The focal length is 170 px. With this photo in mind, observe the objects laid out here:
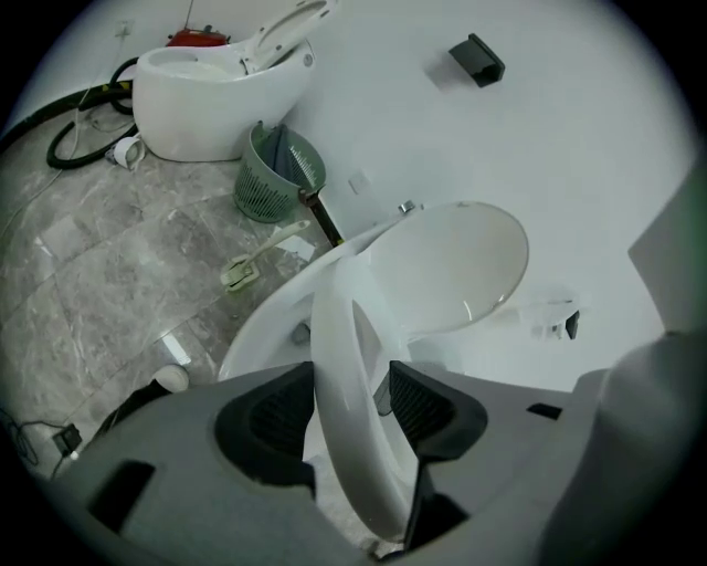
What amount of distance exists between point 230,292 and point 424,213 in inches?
27.56

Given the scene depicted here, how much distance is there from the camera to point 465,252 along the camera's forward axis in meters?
0.377

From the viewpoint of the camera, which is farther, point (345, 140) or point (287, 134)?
point (345, 140)

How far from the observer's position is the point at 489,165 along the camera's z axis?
1.458 ft

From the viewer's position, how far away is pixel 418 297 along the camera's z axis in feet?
1.540

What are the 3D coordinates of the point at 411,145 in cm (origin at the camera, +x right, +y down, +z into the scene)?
(24.1, -56.7, 55.7)

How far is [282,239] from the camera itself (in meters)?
0.369

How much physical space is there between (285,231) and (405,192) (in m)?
0.570

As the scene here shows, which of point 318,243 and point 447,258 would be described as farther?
point 318,243

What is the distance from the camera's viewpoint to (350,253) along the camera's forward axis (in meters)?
0.465

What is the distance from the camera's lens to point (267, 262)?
0.699 m

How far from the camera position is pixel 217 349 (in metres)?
0.475

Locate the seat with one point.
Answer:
[343, 376]

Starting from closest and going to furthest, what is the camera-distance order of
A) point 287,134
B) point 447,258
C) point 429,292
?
point 447,258 < point 429,292 < point 287,134

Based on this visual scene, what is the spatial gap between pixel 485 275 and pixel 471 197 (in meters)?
0.379

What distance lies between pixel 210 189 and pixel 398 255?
0.832 meters

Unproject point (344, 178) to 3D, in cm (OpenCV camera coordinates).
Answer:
(-4.7, -53.7, 78.3)

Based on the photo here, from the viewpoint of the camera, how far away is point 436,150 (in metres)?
0.521
